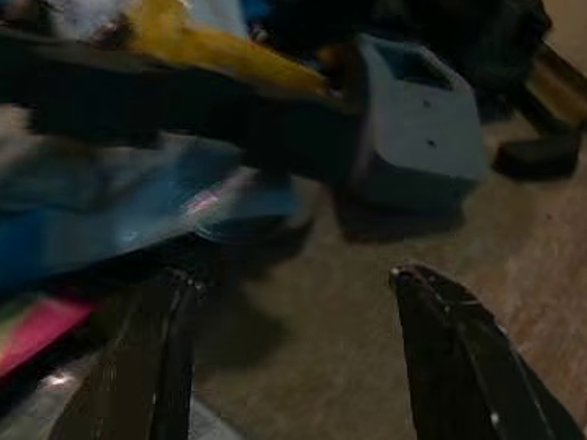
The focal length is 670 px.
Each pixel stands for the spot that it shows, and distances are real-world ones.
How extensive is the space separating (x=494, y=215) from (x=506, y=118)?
80mm

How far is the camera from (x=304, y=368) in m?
0.23

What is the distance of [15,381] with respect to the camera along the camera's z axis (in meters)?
0.21

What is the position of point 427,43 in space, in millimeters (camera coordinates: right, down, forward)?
(64, -85, 327)

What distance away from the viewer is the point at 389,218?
0.29m

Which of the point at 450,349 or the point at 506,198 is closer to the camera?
the point at 450,349

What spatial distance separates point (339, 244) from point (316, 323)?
0.141 feet

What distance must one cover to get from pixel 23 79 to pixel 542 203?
0.694 ft

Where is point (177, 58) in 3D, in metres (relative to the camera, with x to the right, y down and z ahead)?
(-0.039, -0.055, 0.225)

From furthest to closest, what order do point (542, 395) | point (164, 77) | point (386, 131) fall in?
point (386, 131), point (164, 77), point (542, 395)

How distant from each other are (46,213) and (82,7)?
0.270 ft

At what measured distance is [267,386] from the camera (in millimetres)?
222

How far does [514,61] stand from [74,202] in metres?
0.23

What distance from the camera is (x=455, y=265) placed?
0.864ft

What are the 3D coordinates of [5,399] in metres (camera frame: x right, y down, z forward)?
(-0.090, 0.056, 0.206)

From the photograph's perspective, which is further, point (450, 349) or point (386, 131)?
point (386, 131)

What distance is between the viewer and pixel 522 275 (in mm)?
258

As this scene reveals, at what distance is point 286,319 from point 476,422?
16.9 centimetres

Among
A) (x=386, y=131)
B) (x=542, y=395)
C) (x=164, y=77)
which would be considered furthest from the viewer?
(x=386, y=131)

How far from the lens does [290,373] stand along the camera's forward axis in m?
0.23

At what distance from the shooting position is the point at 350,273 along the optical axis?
0.862 feet

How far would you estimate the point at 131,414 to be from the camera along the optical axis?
73 mm

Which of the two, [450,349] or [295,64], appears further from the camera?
[295,64]
